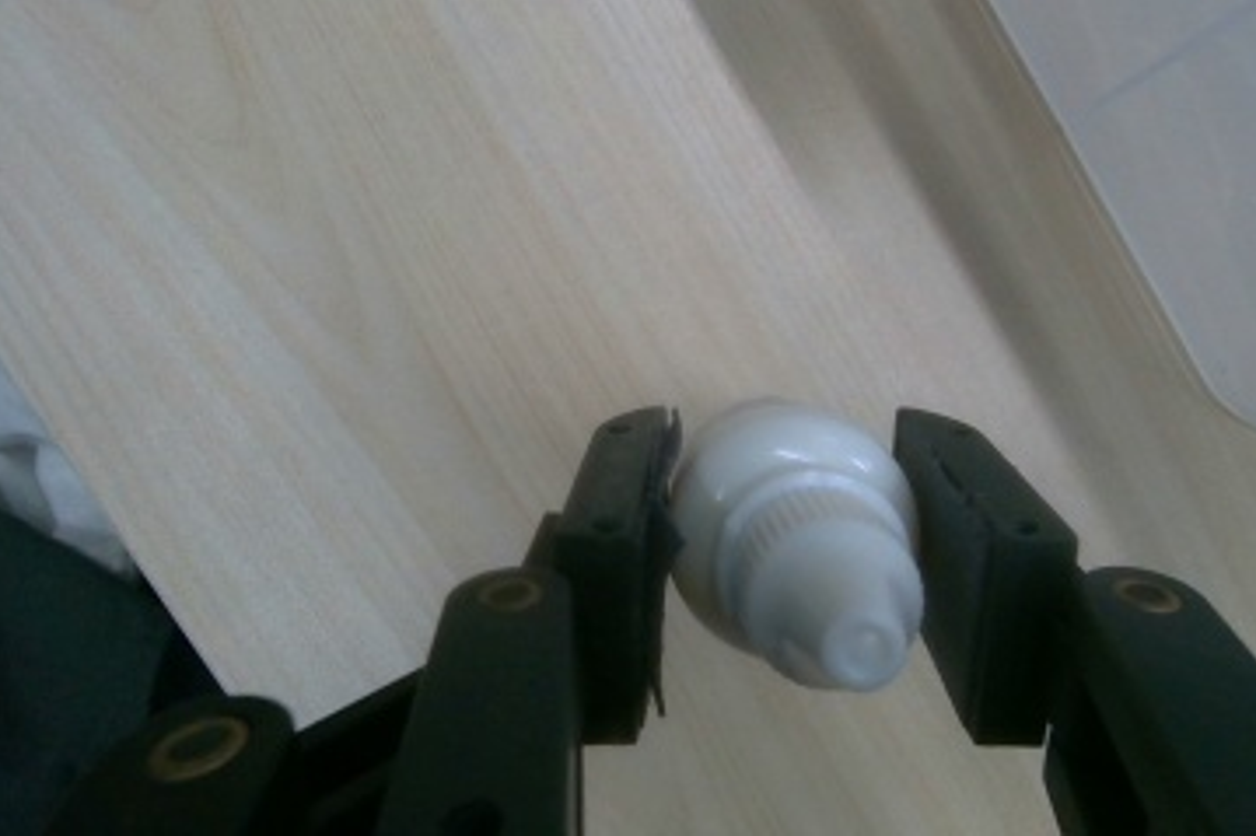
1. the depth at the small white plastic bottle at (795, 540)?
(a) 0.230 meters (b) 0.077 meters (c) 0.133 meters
(b)
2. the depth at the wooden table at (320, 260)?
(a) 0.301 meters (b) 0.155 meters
(b)
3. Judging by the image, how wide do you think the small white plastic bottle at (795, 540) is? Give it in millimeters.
26 millimeters
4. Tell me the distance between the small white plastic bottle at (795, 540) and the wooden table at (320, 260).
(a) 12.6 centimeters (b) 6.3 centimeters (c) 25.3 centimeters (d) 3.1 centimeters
(a)
